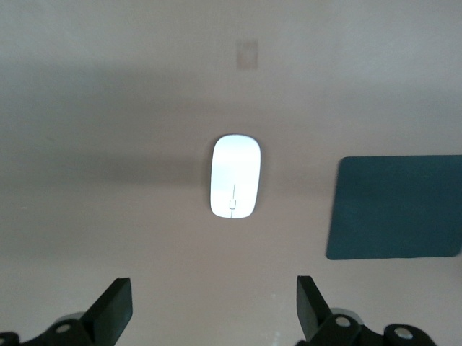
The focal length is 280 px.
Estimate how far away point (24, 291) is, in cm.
42.3
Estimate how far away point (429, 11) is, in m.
0.291
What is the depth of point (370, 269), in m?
0.424
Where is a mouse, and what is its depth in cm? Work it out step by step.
Location: (236, 158)
Edge pixels: (211, 174), (259, 178)
Size in pixels = √((259 − 211)² + (178 − 174)²) = 48 px
True size ≈ 6.0 cm
Distance = focal length × true size / size in pixels = 280 × 6.0 / 48 = 35.0 cm
